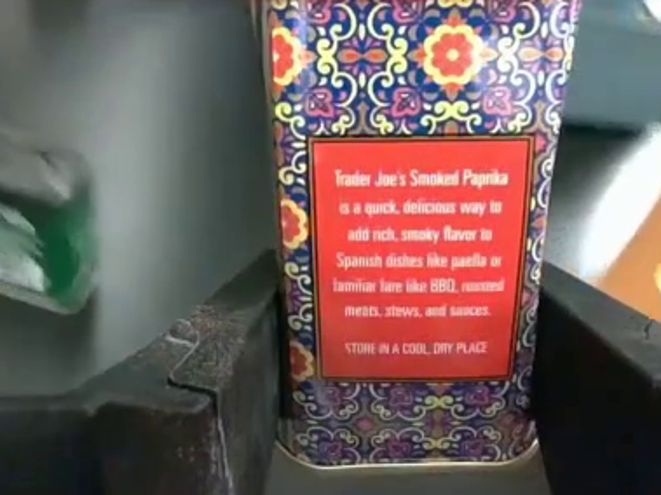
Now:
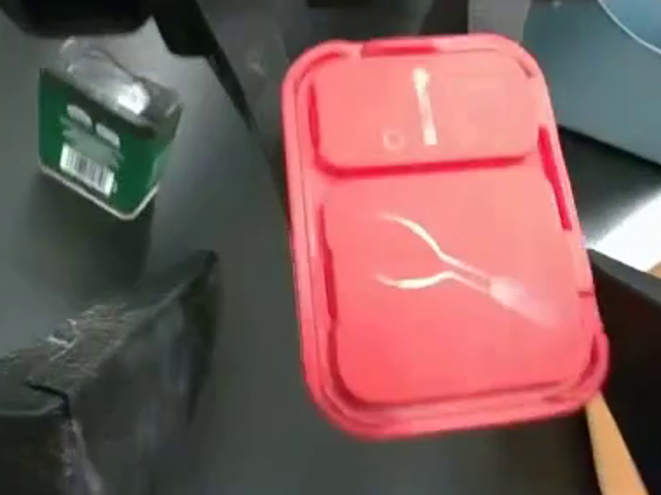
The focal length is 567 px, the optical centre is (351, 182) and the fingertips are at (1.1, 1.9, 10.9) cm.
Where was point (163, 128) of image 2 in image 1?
[70, 194]
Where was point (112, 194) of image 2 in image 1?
[45, 287]
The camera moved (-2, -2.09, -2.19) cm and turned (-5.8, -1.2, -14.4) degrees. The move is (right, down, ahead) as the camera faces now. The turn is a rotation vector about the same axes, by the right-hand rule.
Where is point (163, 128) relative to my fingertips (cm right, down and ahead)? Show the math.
Match in image 1: (70, 194)
Lens distortion: small
Corrected for the turn = (70, 194) rotated by (5.8, 1.2, 14.4) degrees = (95, 68)
Shift in x = 95 − 163 = -68 px
Pixels from centre = 95 − 351 = -256 px
Depth = (focal length × move right − pixels from centre × move ahead) / shift = (567 × (-2) − (-256) × (-2.19)) / (-68) = (-1134 − 560.64) / (-68) = -1694.64 / (-68) = 24.9 cm
Right of the camera = (x − centre x) × depth / focal length = (163 − 351) × 24.9 / 567 = -8.3 cm
Down from the camera = (y − centre y) × depth / focal length = (128 − 182) × 24.9 / 567 = -2.4 cm
Offset = (right, down, depth) − fingertips = (-8.3, -2.4, 24.9) − (1.1, 1.9, 10.9) = (-9.4, -4.3, 14.0) cm
Would closing now pinch that exact spot? no
